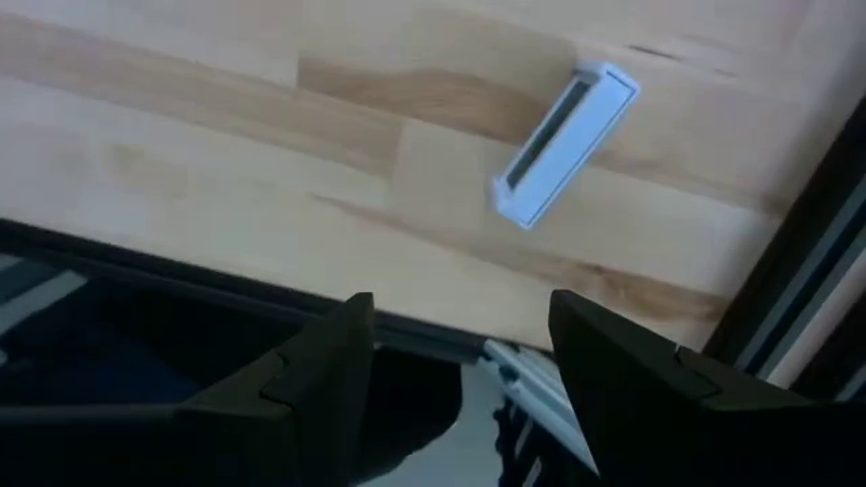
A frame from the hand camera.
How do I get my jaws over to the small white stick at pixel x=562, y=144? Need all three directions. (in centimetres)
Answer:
3.5 to the right; 3.3 up; 6.3 forward
